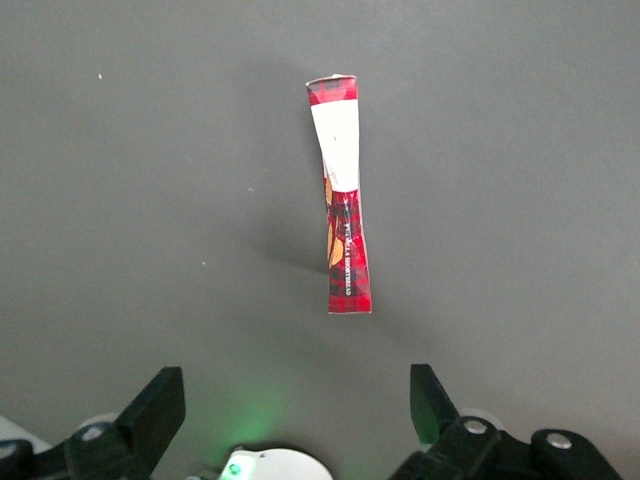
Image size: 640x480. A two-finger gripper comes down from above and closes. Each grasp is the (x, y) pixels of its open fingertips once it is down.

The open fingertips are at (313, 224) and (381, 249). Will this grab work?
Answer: Yes

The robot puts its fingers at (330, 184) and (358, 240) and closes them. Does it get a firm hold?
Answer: No

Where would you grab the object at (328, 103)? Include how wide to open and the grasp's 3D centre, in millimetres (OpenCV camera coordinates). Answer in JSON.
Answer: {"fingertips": [[315, 203], [372, 198]], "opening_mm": 53, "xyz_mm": [20, -42, 365]}

